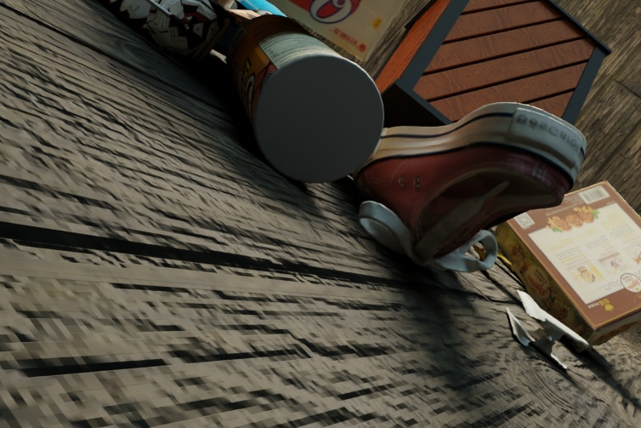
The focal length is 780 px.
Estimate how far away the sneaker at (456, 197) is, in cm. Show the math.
Opposite edges: (354, 175), (578, 175)
Physical span across the line of sight ≈ 14.4 cm
Span in the image = 578 - 354 = 224 px
Depth = focal length · physical span / span in the image = 780 · 14.4 / 224 = 50.1 cm
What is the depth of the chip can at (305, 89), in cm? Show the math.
Opposite edges: (294, 21), (294, 180)
Physical span across the line of sight ≈ 11.0 cm
Span in the image = 180 - 21 = 159 px
Depth = focal length · physical span / span in the image = 780 · 11.0 / 159 = 54.0 cm
